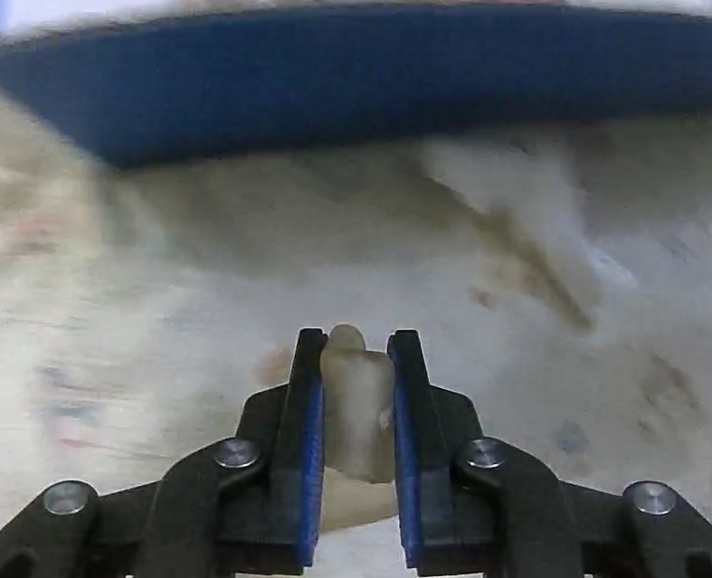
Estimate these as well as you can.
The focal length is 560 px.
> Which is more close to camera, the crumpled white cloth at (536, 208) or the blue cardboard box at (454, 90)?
the blue cardboard box
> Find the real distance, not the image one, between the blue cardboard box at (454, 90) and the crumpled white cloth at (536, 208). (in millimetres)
roughly 59 millimetres
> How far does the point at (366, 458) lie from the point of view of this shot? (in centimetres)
roughly 10.8 centimetres
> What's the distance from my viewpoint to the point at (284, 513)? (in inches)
roughly 3.0 inches
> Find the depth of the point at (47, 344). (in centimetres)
roughly 17.5 centimetres
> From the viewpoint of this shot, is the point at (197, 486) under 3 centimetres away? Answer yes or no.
no
